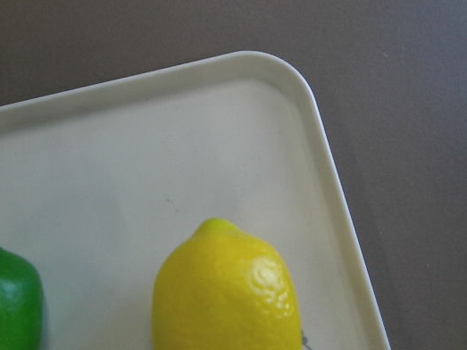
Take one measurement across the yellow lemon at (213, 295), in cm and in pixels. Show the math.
True span ~ 5.6 cm
Edge pixels: (154, 295), (295, 295)
Span in the image = 295 - 154 = 141 px
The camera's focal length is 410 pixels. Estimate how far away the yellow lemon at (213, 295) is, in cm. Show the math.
Distance = focal length * true span / span in the image = 410 * 5.6 / 141 = 16.3 cm
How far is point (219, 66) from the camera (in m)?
0.222
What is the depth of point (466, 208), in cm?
21.8
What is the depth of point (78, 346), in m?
0.202
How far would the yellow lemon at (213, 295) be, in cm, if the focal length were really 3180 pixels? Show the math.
Distance = focal length * true span / span in the image = 3180 * 5.6 / 141 = 126.3 cm
